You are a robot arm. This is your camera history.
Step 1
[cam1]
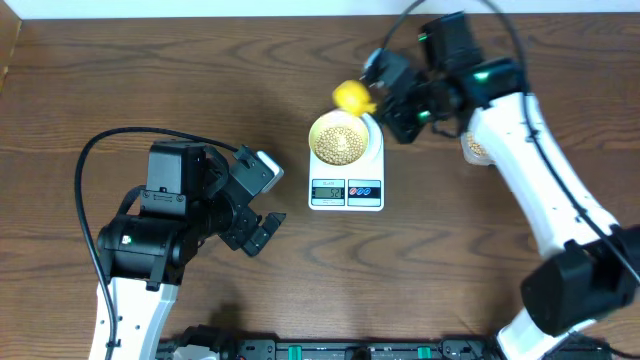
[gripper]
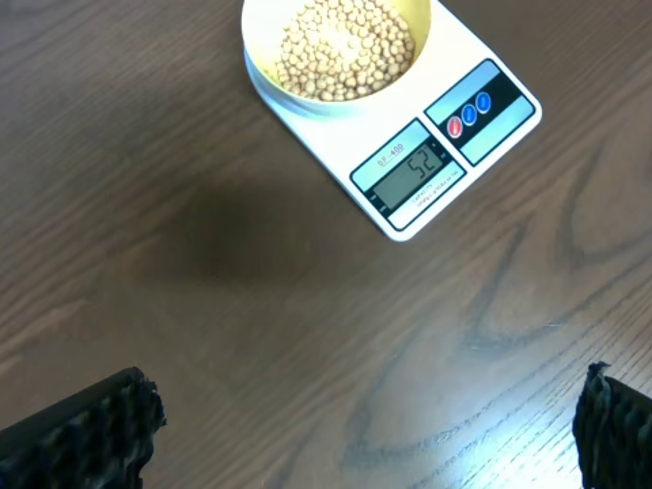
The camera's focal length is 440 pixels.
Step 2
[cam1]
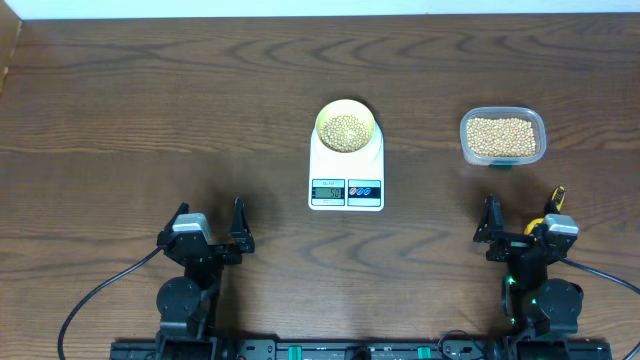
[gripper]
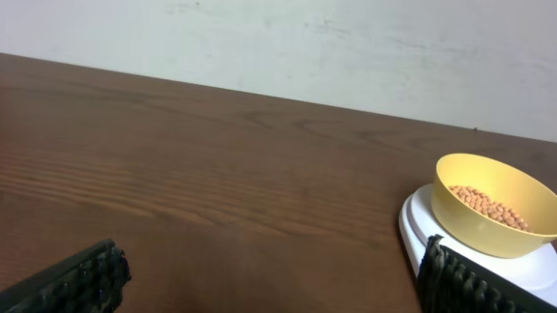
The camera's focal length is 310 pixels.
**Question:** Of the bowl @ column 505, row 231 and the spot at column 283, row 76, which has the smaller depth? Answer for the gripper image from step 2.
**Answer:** the bowl @ column 505, row 231

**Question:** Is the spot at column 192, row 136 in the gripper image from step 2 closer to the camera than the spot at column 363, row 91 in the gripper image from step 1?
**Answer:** no

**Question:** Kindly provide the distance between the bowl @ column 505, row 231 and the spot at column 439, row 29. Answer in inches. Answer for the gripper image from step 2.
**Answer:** about 15.8 inches

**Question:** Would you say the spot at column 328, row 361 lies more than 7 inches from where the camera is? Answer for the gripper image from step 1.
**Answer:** yes

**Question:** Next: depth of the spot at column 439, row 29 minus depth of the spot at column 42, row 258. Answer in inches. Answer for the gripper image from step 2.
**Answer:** about 11.0 inches

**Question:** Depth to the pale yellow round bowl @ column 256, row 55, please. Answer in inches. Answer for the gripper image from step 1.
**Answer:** about 12.1 inches

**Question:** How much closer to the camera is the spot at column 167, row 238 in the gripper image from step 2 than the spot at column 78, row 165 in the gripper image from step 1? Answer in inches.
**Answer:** 2.9 inches

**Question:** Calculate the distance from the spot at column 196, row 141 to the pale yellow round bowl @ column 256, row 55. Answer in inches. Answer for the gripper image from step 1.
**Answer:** about 3.5 inches

